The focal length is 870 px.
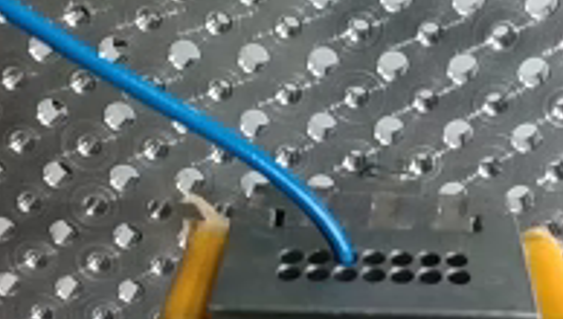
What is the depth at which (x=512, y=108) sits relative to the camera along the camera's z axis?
245 mm

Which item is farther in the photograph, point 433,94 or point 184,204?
point 184,204

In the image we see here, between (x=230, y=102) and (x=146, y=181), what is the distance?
3.7 cm

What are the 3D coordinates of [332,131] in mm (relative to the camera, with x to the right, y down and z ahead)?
(15, -8, 256)

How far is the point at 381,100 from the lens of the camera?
25.0cm

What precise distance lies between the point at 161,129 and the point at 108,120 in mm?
16

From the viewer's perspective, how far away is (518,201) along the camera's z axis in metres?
0.259

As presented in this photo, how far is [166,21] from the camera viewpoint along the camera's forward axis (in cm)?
25.0

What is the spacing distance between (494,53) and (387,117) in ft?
0.118

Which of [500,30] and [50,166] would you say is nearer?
[500,30]

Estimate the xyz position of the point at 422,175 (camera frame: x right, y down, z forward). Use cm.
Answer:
(4.2, 0.5, 25.8)

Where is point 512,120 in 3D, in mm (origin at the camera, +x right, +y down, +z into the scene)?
(66, -11, 247)

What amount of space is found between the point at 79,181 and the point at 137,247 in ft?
0.090

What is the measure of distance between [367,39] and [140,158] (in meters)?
0.078

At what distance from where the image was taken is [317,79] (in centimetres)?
25.0

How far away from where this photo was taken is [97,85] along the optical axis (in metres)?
0.260

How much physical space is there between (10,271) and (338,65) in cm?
12.7

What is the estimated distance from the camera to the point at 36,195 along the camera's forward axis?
27.8 centimetres

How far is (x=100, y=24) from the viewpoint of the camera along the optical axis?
253 mm

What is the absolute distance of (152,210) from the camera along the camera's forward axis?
10.82 inches

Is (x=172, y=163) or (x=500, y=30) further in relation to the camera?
(x=172, y=163)
